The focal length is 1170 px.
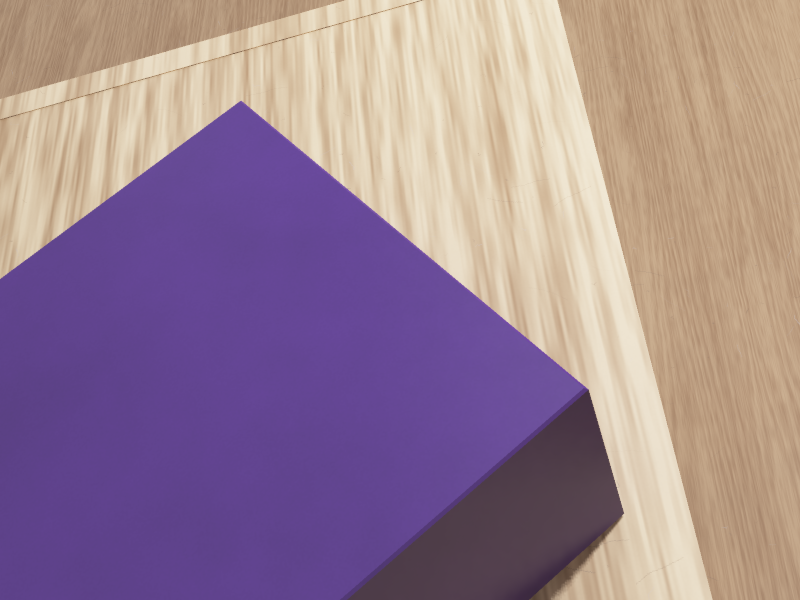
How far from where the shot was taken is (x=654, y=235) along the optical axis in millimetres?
824

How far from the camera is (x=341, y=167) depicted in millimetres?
471

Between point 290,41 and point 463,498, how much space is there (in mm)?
300

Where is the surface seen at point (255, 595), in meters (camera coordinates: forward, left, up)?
(0.286, 0.035, -0.072)

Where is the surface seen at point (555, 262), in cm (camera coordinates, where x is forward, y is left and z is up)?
(41.2, -5.5, 1.3)

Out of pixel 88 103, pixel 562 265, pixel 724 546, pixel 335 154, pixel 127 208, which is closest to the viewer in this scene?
pixel 127 208

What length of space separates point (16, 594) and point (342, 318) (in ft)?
0.370

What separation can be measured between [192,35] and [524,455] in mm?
903

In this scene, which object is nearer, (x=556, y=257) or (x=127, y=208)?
(x=127, y=208)

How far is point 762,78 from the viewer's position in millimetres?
883

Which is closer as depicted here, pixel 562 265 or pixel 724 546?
pixel 562 265

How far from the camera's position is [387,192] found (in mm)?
455

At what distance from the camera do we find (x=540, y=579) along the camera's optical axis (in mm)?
338

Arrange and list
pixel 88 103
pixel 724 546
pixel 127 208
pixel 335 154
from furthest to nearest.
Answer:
pixel 724 546
pixel 88 103
pixel 335 154
pixel 127 208

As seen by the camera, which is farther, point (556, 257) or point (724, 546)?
point (724, 546)

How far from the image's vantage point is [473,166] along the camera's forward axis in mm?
451

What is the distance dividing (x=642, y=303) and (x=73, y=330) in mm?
509

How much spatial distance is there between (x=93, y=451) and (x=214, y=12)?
34.23 inches

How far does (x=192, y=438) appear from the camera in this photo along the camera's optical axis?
12.57 inches

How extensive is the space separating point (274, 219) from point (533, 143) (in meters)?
0.131

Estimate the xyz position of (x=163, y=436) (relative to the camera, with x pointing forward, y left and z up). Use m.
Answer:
(0.323, 0.065, -0.038)

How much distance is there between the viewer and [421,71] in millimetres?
492

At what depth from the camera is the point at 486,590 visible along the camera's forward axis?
0.321 meters
